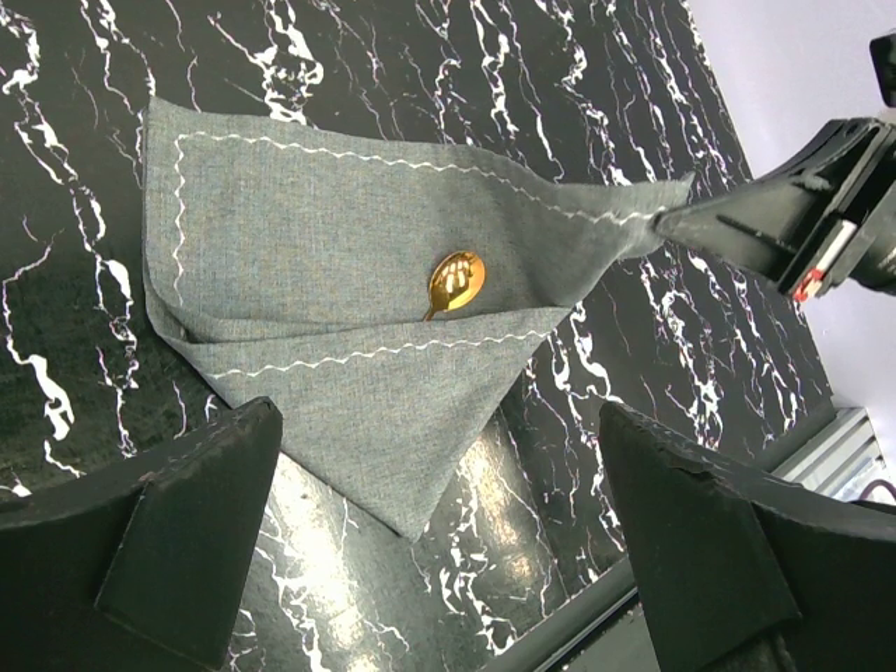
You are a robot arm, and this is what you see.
What depth would a depth sensor at the camera report for the gold spoon? Answer in centimetres. Just the number.
45.1

If you stretched a string from the gold spoon near (458, 279) straight to the grey napkin near (297, 241), how long would it be? Answer in centimetres. Just the number.
13.1

The gold spoon width? Answer in centimetres. Just the number.
3.6

How much does the gold spoon measure along its longest side? Answer in centimetres. Just the number.
5.8

